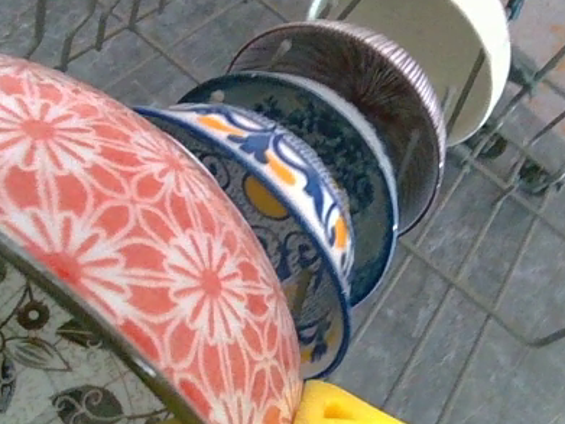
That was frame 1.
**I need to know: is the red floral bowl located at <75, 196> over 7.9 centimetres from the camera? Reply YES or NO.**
NO

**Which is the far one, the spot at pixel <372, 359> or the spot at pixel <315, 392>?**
The spot at pixel <372, 359>

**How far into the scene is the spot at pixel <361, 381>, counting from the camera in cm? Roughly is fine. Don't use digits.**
Thirty centimetres

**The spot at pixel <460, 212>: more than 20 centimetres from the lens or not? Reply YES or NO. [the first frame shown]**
YES

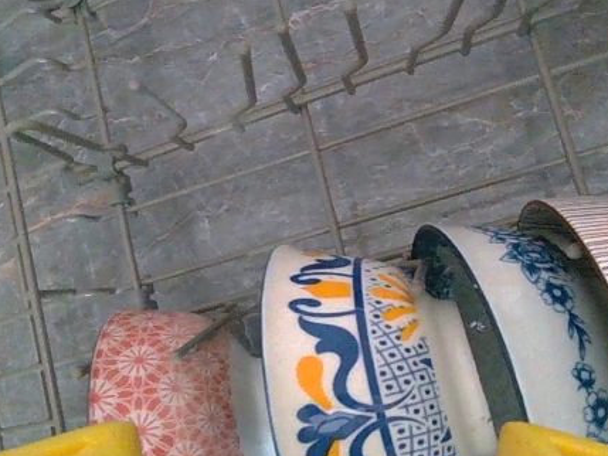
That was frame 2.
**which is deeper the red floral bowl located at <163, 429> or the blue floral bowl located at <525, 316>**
The red floral bowl

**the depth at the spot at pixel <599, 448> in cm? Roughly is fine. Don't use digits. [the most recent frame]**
Eight centimetres

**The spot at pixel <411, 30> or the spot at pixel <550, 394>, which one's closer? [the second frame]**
The spot at pixel <550, 394>

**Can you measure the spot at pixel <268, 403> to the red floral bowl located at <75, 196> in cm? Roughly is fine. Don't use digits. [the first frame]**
Three centimetres

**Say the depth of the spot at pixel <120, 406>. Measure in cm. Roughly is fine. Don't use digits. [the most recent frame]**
Eighteen centimetres

